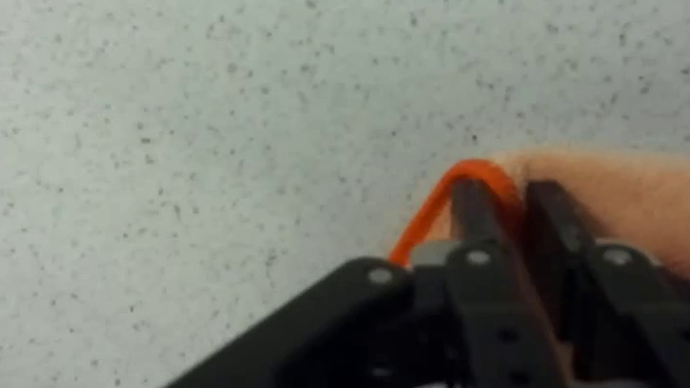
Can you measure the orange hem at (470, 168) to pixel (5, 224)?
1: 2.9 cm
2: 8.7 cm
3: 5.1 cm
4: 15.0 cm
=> 4
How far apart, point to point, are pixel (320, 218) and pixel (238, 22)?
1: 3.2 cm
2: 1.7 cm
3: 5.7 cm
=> 3
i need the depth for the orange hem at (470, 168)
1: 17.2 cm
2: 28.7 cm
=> 1
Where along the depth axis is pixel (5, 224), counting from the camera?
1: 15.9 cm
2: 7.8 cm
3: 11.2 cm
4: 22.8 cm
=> 4
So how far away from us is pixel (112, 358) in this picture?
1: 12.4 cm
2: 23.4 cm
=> 2
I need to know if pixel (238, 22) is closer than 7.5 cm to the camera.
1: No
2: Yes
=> 1
